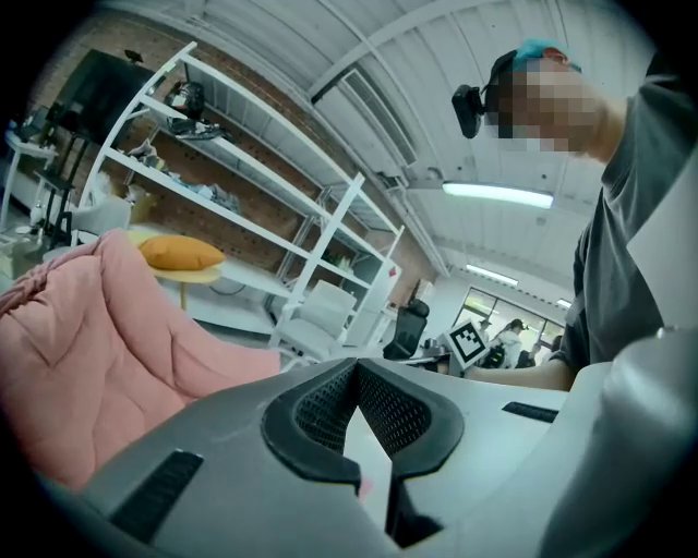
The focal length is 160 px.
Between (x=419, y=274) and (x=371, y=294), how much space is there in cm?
267.8

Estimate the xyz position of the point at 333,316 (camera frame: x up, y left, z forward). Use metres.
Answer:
(-0.402, 0.197, 1.640)

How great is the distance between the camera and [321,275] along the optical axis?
2449 millimetres

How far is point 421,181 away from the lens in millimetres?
2325

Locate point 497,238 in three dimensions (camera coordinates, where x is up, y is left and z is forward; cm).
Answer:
(73.2, -271.3, 245.4)

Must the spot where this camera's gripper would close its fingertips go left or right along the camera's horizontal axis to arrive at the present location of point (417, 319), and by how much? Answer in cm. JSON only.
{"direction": "right", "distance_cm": 80.9}

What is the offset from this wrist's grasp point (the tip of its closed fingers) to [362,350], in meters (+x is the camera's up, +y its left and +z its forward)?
(-1.195, -0.162, 2.549)

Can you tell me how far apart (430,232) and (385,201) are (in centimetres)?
174.7

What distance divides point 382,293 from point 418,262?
7.327ft

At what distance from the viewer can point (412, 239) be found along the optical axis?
3754 millimetres

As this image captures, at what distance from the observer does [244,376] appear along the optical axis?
45.9 cm

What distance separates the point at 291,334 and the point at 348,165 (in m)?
2.308

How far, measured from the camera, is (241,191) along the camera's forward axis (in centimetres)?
145.1

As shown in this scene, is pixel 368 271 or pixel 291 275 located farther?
pixel 368 271

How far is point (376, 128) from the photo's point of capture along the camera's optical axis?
1477mm

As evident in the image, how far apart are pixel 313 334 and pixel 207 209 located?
1670mm

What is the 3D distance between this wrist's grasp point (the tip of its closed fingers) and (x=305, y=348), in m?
1.271

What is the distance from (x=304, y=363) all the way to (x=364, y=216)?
1.977 meters

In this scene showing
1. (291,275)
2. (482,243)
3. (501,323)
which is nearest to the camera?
(291,275)

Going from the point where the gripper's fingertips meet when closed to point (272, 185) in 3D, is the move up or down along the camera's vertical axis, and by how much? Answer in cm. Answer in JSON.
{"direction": "up", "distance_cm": 95.1}

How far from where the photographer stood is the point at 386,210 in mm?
2915

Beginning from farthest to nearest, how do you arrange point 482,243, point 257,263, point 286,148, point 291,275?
point 482,243 → point 291,275 → point 257,263 → point 286,148

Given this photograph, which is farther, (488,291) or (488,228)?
(488,291)

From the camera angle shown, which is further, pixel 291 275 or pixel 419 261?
pixel 419 261

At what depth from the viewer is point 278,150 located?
1.464m

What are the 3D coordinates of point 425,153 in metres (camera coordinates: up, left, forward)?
(1.643, -0.966, 1.769)

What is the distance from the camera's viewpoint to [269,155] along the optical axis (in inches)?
58.23
